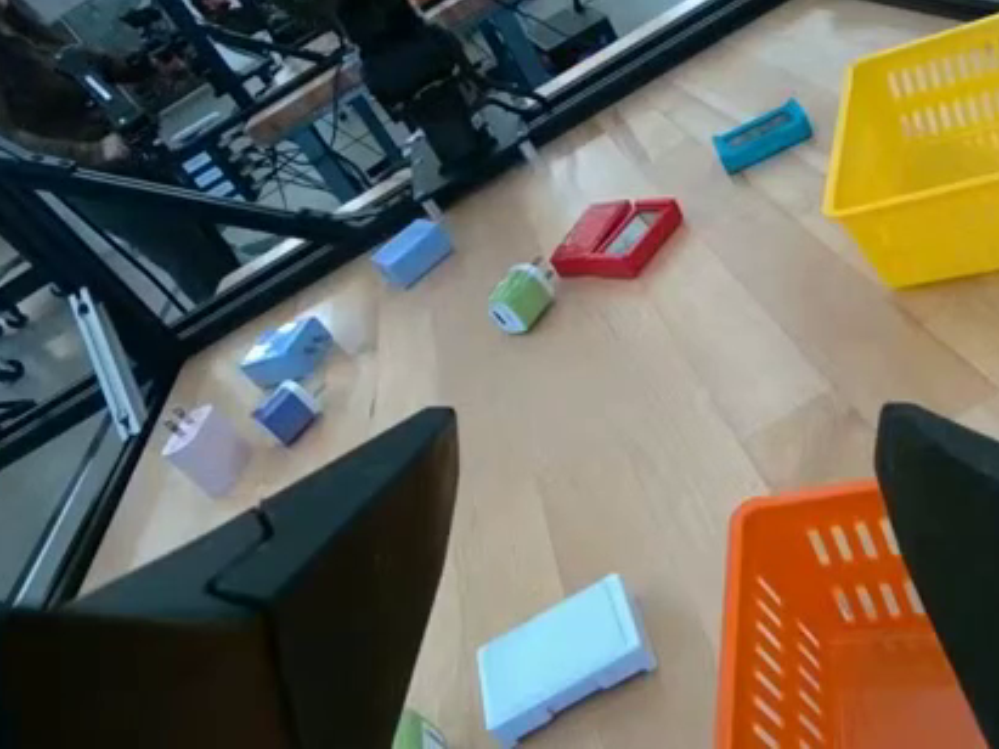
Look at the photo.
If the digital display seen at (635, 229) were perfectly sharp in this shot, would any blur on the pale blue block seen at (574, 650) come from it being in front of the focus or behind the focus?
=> In front of the focus.
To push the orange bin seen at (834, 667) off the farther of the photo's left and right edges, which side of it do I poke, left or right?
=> Right.
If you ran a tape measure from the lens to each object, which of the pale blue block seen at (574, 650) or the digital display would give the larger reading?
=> The digital display.
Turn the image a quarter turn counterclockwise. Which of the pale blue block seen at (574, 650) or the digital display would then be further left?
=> The digital display.
